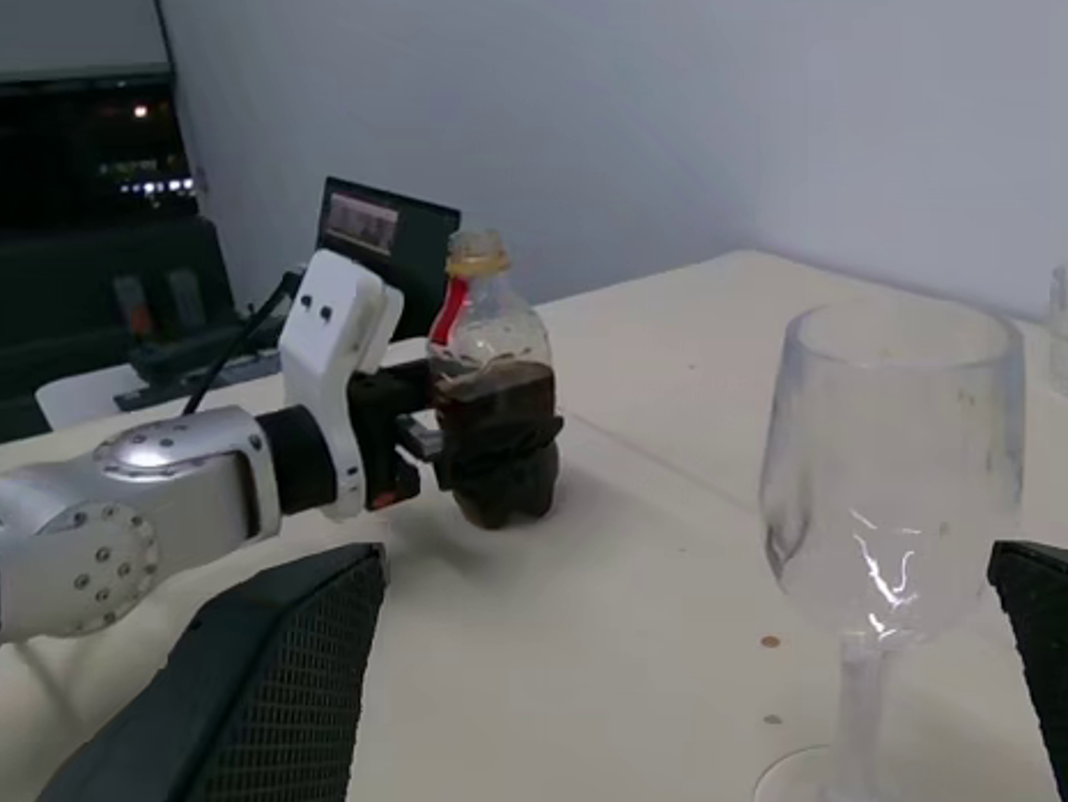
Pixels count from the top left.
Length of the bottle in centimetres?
14.9 cm.

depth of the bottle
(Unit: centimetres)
43.7 cm.

